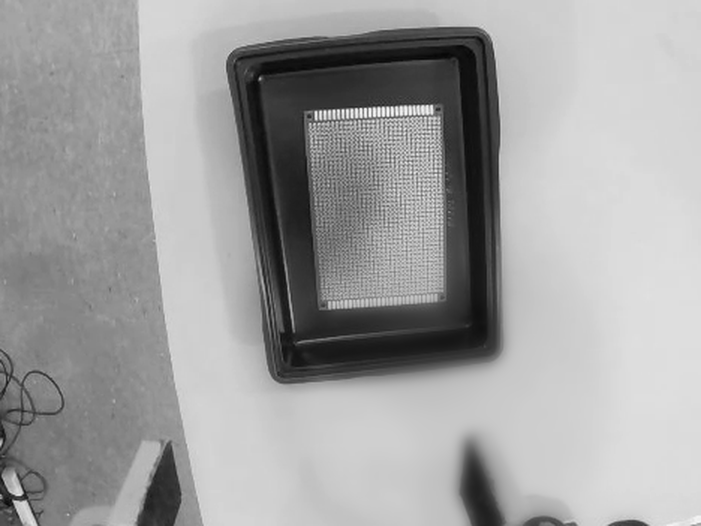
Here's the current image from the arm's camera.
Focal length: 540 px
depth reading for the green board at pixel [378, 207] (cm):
31
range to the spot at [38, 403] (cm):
132
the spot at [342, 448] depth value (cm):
36
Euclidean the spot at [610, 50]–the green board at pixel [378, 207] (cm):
18
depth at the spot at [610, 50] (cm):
29
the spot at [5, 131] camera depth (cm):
111
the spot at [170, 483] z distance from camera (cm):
13
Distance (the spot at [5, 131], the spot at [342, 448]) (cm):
121
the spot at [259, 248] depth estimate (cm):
29
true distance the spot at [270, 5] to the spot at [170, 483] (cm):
25
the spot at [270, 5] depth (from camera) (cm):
28
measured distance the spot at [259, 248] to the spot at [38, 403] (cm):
139
